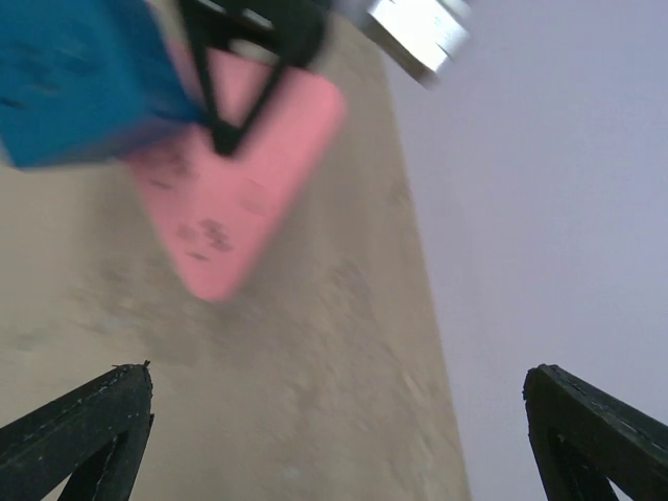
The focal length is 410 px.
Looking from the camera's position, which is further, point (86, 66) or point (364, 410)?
point (364, 410)

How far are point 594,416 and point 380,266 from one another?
446mm

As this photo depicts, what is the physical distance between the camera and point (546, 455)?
85mm

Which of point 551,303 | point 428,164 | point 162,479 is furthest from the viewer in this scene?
point 428,164

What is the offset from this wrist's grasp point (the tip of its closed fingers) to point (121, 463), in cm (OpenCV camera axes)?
(-4.5, 1.1, -1.2)

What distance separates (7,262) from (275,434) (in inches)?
8.64

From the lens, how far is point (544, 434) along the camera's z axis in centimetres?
8.5

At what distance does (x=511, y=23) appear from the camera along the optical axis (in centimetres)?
57.5

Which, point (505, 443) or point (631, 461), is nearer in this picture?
point (631, 461)

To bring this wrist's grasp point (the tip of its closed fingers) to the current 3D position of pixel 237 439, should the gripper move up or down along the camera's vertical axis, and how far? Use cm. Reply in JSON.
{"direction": "down", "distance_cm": 10.9}

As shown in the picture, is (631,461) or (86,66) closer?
(631,461)

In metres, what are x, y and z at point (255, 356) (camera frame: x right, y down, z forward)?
(-0.065, 0.089, 0.336)

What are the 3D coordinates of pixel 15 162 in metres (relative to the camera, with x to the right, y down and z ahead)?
(-0.118, -0.032, 0.150)

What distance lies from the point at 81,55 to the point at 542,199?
50.3cm

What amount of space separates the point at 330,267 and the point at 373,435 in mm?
176

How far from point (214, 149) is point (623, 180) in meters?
0.451

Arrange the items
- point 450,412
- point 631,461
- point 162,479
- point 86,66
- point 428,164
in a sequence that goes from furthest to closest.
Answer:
1. point 428,164
2. point 450,412
3. point 162,479
4. point 86,66
5. point 631,461

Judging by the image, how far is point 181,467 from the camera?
265 mm

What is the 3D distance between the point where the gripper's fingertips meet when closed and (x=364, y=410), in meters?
0.342

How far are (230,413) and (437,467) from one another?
28.9 cm

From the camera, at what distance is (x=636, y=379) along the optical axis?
1.340 ft

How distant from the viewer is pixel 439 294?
584 millimetres

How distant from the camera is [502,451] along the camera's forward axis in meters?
0.488

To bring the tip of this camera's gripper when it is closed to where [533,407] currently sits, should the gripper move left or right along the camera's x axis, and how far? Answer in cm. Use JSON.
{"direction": "right", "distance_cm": 4.4}

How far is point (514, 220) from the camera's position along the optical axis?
1.724 feet

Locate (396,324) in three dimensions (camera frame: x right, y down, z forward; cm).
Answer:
(7.6, 9.3, 50.1)

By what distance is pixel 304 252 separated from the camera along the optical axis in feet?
1.380
